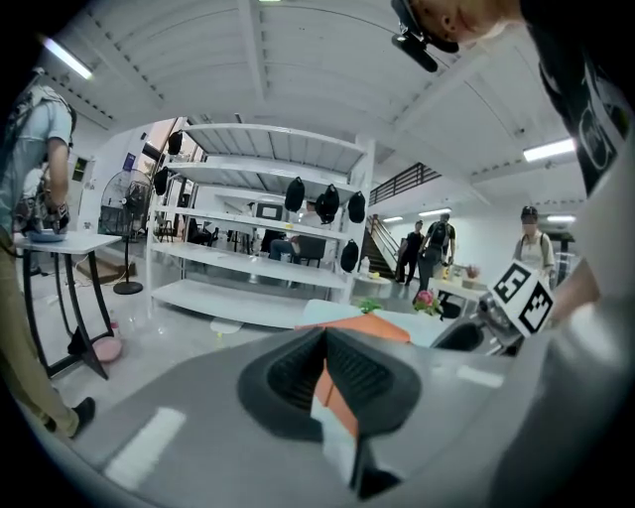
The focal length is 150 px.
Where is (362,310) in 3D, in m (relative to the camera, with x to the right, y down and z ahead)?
(0.143, 0.201, 0.492)

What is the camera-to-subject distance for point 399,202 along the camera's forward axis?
4984mm

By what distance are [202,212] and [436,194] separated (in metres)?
5.26

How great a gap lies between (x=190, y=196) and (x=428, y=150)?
363.9cm

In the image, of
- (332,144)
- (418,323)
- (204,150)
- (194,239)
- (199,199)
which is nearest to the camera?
(418,323)

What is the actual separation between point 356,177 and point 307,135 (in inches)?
30.85

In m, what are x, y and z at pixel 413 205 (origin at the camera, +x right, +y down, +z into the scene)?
(3.341, -1.710, 4.825)

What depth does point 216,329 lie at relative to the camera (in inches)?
43.24

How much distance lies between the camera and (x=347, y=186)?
121.2 cm

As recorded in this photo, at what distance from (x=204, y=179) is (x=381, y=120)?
2539 millimetres

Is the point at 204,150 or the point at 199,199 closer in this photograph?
the point at 204,150

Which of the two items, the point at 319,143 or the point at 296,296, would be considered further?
the point at 296,296

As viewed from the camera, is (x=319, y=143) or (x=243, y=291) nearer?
(x=319, y=143)

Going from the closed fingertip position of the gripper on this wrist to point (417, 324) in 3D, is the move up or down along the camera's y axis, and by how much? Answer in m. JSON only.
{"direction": "down", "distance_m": 0.250}

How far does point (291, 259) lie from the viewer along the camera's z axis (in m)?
2.29

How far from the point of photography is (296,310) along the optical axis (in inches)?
61.38

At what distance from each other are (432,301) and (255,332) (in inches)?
54.71

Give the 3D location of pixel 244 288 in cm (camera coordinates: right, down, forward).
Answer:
(-98.3, 45.6, 175.6)

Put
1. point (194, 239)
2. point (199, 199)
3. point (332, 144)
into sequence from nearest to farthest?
point (332, 144)
point (194, 239)
point (199, 199)

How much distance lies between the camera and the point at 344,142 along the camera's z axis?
46.22 inches

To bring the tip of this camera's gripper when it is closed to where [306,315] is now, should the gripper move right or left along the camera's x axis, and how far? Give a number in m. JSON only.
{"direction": "left", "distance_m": 0.061}

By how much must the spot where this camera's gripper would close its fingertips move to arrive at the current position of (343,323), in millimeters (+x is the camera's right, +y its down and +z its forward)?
(48, 126, 241)

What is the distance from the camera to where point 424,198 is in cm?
409.2

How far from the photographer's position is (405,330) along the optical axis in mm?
321

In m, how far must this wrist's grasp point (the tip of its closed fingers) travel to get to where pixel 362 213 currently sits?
1.20

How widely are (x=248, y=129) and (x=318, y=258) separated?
168.5 centimetres

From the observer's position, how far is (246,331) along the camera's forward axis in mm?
1199
